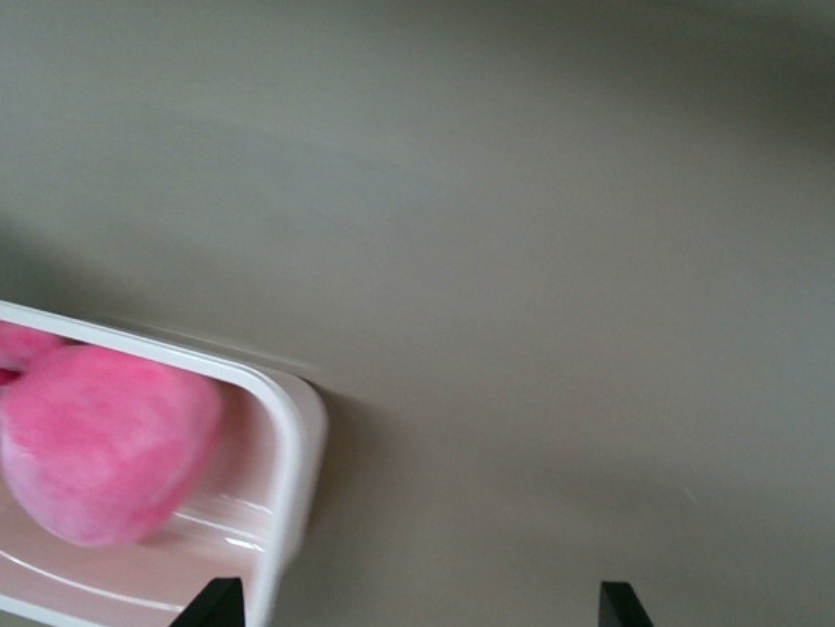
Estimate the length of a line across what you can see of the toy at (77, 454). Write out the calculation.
Physical span ≈ 15.3 cm
Endpoints: (57, 535), (105, 347)
Apparent span = sqrt((105 - 57)^2 + (535 - 347)^2) = 194 px
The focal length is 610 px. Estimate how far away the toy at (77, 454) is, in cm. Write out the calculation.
Depth = focal length * physical span / apparent span = 610 * 15.3 / 194 = 48.1 cm
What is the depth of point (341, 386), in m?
0.573
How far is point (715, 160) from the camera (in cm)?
52.3
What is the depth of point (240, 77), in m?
0.556
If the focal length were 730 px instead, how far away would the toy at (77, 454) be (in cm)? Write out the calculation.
Depth = focal length * physical span / apparent span = 730 * 15.3 / 194 = 57.6 cm
